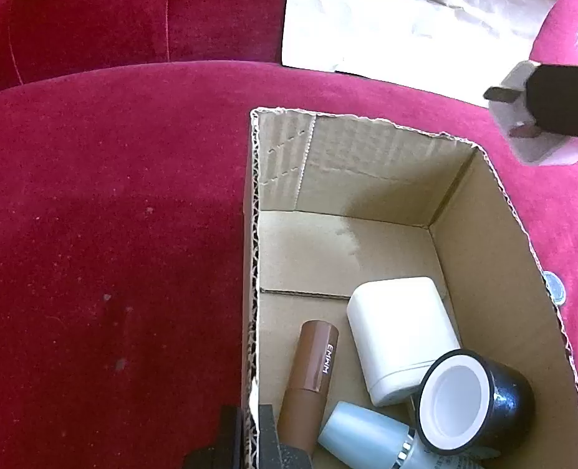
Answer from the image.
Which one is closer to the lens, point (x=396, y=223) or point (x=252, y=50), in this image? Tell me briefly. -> The closer one is point (x=396, y=223).
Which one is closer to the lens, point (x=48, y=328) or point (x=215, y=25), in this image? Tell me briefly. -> The closer one is point (x=48, y=328).
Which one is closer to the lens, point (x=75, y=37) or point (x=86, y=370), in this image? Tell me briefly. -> The closer one is point (x=86, y=370).
